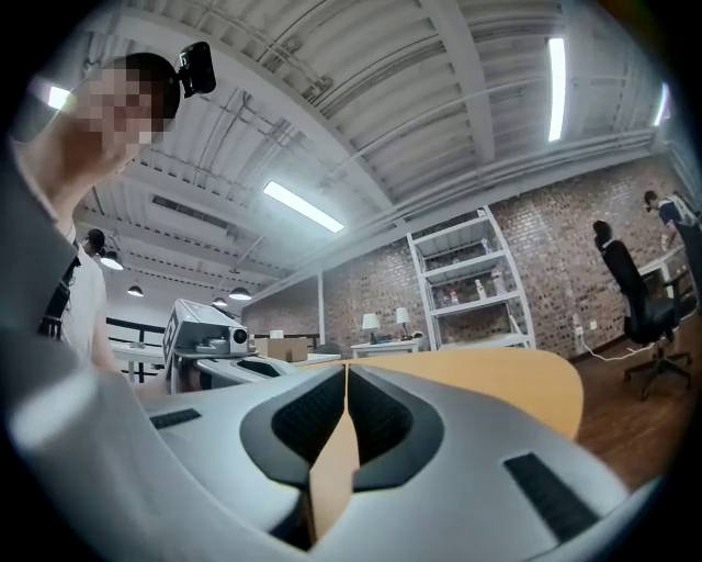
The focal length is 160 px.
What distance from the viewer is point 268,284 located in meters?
4.983

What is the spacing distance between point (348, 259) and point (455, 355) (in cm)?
274.4

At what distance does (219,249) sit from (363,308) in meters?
3.513

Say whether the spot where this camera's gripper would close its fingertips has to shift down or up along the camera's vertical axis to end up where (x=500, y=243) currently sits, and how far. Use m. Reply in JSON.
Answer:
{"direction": "up", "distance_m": 0.416}

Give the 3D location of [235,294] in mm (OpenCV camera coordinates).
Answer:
(-2483, 317, 3224)

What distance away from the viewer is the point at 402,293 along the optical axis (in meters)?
2.384

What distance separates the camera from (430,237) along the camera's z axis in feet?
5.675

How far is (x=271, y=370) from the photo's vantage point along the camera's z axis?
0.449 ft

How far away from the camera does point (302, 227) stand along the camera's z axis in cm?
298.1

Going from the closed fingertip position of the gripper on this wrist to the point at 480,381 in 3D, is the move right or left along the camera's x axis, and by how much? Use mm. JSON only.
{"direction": "right", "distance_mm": 305}

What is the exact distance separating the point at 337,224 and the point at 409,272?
1.260m

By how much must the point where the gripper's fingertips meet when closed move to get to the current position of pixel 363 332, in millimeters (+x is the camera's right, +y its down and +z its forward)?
(261, 800, 2541)

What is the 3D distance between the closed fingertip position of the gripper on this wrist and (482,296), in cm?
176.9

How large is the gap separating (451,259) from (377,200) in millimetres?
1293

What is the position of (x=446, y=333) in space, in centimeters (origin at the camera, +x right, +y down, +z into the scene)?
(127.7, 68.4, 190.1)

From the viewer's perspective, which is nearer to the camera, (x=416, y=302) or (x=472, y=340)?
(x=472, y=340)

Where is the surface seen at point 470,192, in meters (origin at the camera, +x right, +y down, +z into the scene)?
(1.837, -1.323, 1.991)

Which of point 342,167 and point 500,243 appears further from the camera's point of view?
point 342,167

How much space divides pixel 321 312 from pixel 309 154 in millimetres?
2684

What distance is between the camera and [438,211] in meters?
2.280

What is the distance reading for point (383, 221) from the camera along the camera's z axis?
2.419 m

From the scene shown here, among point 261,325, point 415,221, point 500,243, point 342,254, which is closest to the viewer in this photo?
point 500,243

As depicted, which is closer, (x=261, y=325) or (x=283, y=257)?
(x=283, y=257)

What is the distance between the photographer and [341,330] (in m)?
2.937

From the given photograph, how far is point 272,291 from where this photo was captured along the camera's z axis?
467.5cm

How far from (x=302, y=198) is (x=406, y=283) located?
180.6cm

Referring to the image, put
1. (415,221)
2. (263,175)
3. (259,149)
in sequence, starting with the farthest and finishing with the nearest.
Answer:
(415,221)
(263,175)
(259,149)
